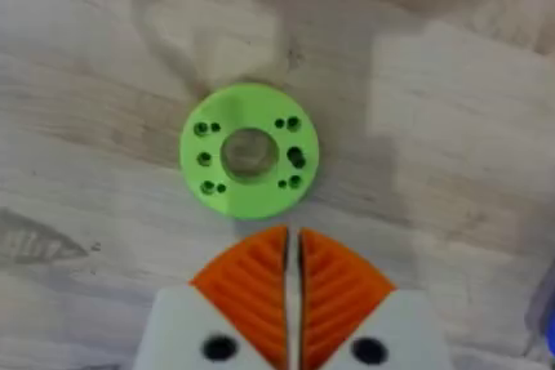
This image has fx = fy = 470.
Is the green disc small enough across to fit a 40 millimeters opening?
Nope.

